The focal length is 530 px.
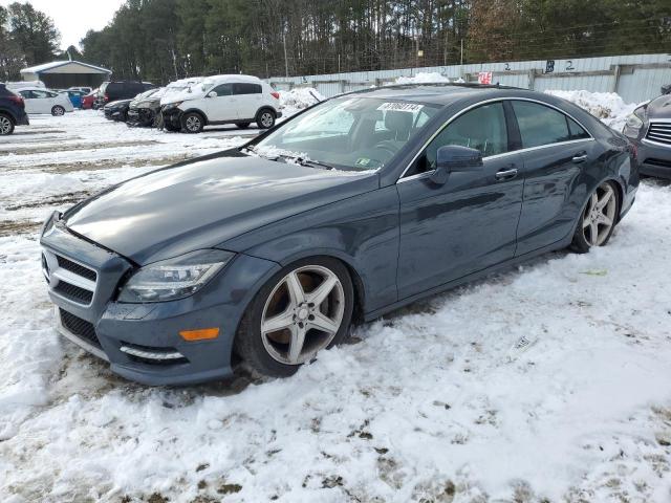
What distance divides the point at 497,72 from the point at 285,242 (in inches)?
800

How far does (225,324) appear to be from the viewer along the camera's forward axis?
259 cm

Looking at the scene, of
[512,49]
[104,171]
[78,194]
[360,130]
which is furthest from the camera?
[512,49]

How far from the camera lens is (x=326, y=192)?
9.95ft

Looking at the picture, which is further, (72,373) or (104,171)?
(104,171)

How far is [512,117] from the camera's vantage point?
398 cm

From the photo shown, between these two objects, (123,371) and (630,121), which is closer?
(123,371)

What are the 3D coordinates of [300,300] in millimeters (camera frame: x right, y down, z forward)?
(-189, 263, 2869)

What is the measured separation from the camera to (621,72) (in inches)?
660

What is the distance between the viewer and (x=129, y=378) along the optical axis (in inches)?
104

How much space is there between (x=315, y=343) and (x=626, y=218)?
4.39 m

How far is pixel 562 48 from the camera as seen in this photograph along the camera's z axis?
2755 cm

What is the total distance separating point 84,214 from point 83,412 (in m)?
1.19

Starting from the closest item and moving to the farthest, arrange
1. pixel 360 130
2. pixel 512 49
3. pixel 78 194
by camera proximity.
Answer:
pixel 360 130
pixel 78 194
pixel 512 49

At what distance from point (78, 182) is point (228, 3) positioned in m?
66.0

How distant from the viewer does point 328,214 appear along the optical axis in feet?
9.59

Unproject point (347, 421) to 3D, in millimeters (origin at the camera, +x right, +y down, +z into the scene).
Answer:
(58, 826, 2584)

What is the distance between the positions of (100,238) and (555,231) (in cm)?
337

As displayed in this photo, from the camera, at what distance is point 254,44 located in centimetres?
6450

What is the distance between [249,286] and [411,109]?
1.84 m

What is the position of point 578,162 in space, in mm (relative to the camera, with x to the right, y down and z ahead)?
(1974, -720, 4332)

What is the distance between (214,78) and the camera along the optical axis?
17.4m

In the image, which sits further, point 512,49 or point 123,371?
point 512,49
